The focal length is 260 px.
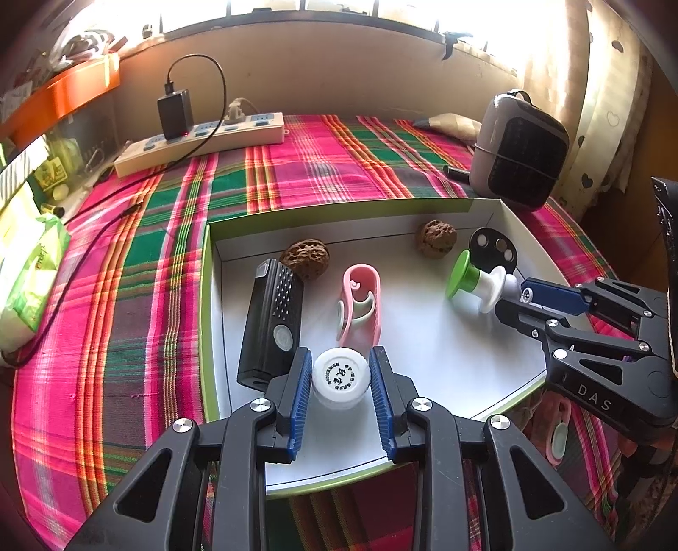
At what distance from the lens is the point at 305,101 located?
41.5cm

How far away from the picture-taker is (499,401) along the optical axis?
12.4cm

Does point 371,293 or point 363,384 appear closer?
point 363,384

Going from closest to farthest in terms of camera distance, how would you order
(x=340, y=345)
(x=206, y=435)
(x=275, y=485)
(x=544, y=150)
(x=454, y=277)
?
1. (x=206, y=435)
2. (x=275, y=485)
3. (x=340, y=345)
4. (x=454, y=277)
5. (x=544, y=150)

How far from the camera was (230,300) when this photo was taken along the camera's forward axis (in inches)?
5.90

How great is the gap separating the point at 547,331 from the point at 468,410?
0.204 ft

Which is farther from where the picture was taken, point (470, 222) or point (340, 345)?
point (470, 222)

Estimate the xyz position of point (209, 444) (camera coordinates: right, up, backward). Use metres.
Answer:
(-0.039, -0.046, -0.061)

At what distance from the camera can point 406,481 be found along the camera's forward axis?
0.326 feet

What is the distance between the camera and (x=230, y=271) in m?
0.162

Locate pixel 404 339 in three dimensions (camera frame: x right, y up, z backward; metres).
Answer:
(0.038, -0.030, -0.146)

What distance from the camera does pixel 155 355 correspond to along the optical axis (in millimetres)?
123

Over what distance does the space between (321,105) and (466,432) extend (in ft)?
1.815

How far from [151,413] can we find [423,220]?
0.740 feet

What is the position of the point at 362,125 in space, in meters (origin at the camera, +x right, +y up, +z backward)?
(0.040, 0.271, -0.374)

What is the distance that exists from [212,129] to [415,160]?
0.905 feet

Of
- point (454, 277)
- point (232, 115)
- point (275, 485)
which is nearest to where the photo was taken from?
point (275, 485)

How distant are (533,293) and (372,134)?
1.067 feet

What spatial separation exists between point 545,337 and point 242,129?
366 mm

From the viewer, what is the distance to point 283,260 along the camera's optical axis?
0.150 m

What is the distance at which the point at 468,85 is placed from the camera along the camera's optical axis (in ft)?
1.346

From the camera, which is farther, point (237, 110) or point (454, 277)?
point (237, 110)

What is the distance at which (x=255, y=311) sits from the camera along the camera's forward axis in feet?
0.389
